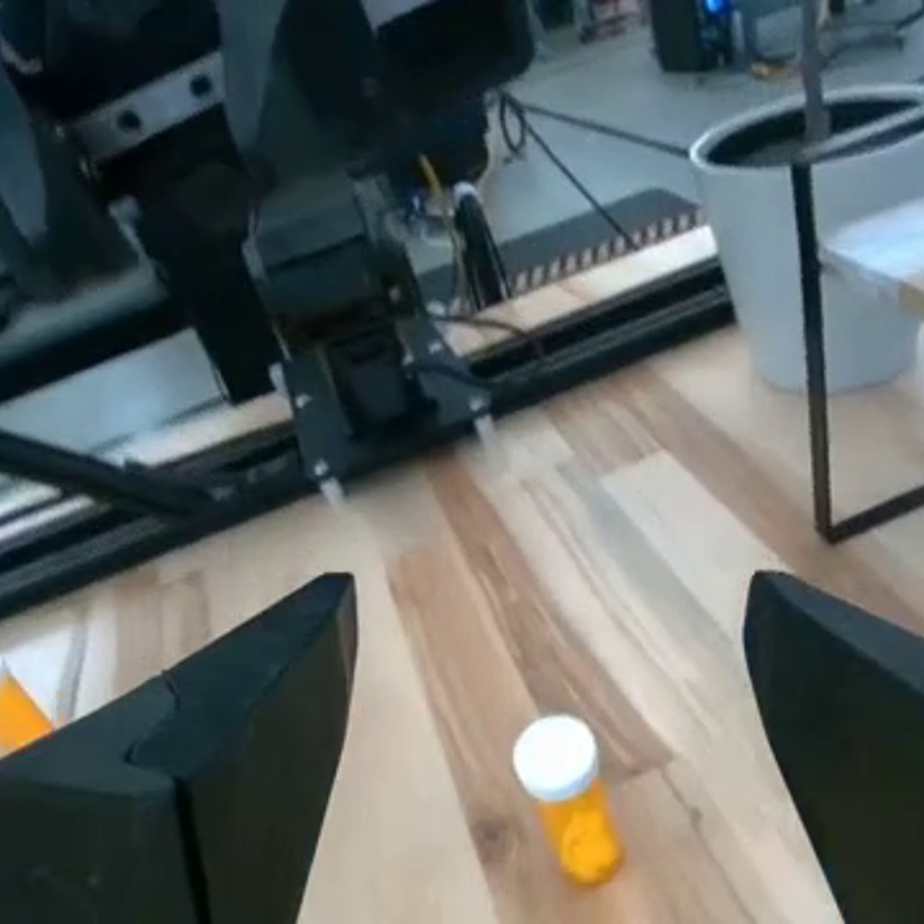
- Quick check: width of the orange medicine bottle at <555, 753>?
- Probably around 0.023 m.
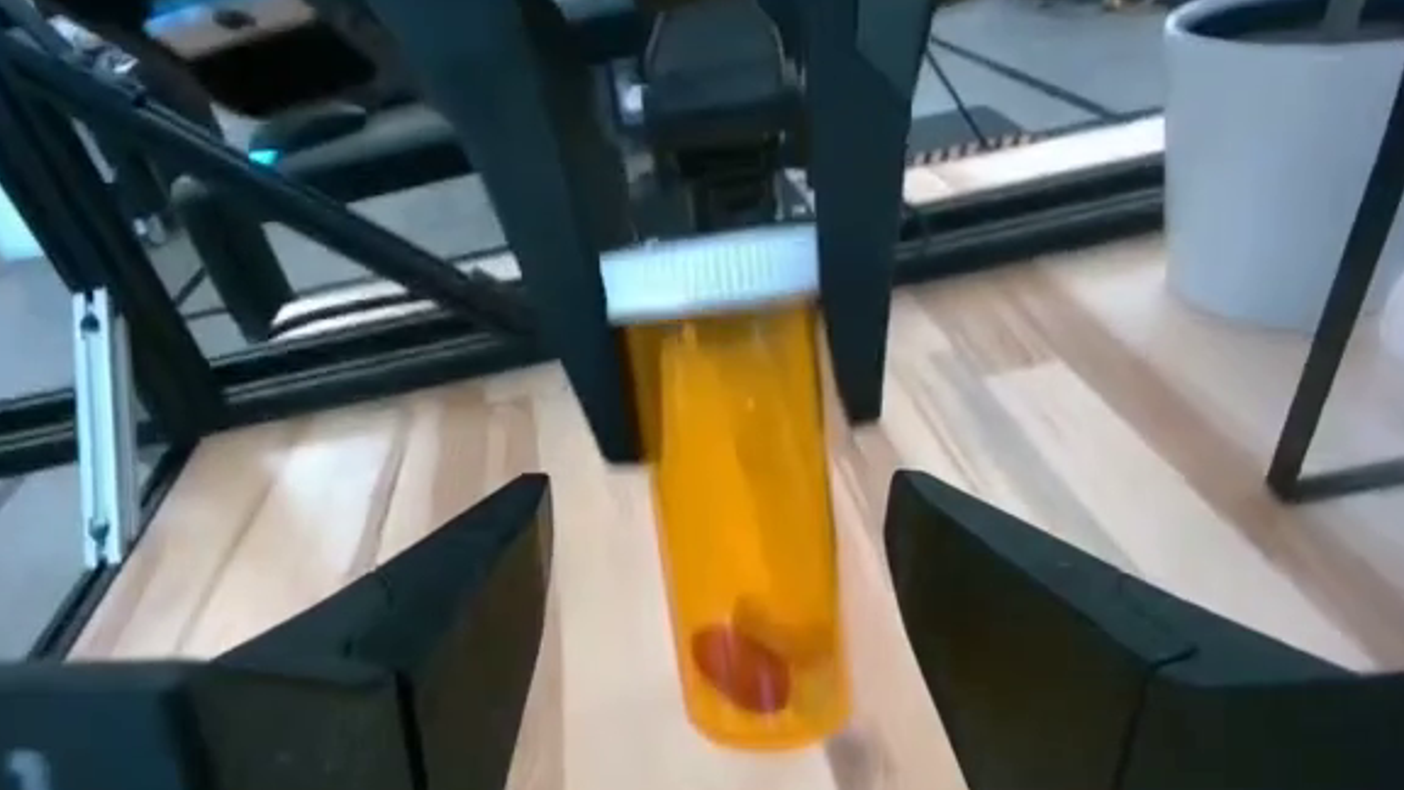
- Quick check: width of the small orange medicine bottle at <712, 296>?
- Probably around 0.023 m.
